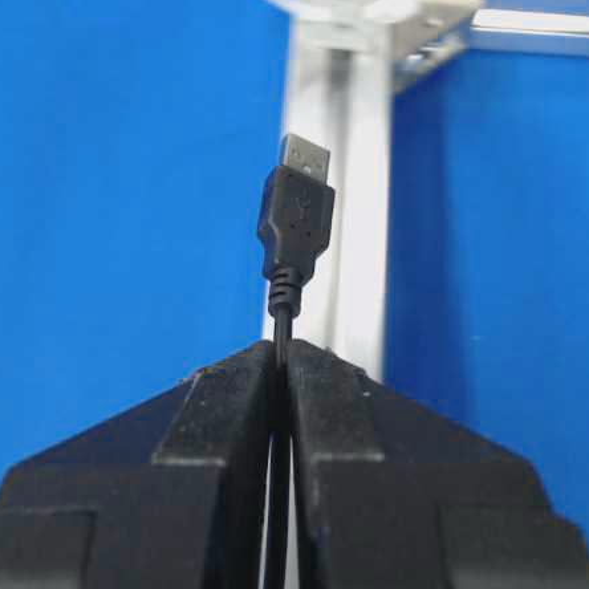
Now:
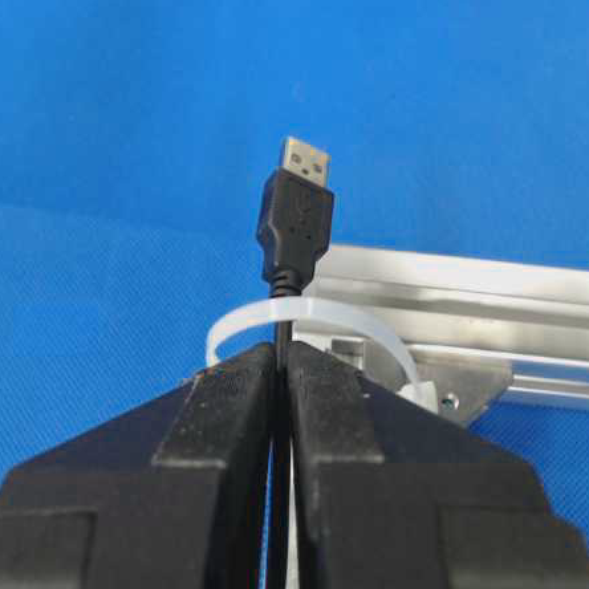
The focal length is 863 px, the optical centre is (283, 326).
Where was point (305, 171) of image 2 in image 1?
moved
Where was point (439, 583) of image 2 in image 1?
on the gripper
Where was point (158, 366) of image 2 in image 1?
[187, 31]
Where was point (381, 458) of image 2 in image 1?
on the gripper
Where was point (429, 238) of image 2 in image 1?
out of view
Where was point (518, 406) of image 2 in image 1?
[485, 52]
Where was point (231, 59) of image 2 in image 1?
out of view
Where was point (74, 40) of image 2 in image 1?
out of view
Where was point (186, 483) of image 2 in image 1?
on the gripper
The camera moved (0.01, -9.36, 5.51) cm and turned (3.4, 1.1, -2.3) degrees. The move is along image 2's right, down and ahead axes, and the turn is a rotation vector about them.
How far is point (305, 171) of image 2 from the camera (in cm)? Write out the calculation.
Match in image 1: it moved, so can't triangulate
Estimated depth ≈ 16.9 cm
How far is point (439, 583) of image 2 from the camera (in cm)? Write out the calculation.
Match in image 1: it moves with the camera, so can't triangulate
Estimated depth ≈ 7.7 cm
